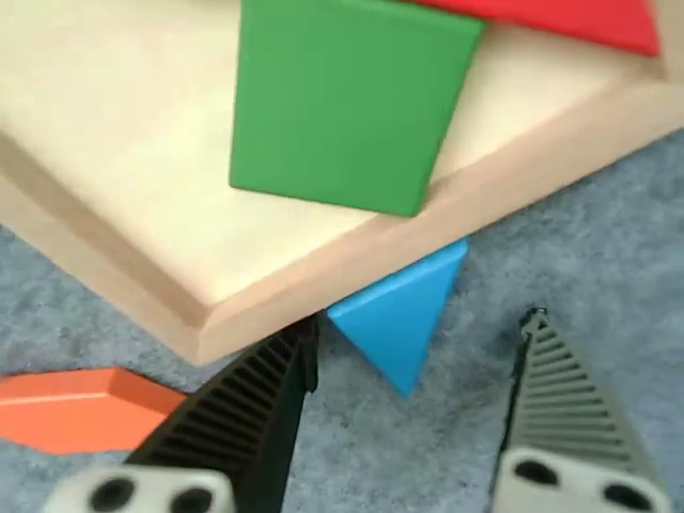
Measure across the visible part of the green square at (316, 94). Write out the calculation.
True size ≈ 3.5 cm
Edge pixels: (237, 81), (450, 116)
Size in pixels = √((450 − 237)² + (116 − 81)²) = 216 px
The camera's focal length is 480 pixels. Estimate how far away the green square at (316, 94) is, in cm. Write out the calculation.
Depth = focal length × true size / size in pixels = 480 × 3.5 / 216 = 7.8 cm
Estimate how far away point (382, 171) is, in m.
0.09
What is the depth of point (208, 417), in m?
0.09
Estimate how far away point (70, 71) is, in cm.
8.2
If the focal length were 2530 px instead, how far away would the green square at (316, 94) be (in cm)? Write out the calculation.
Depth = focal length × true size / size in pixels = 2530 × 3.5 / 216 = 41.0 cm
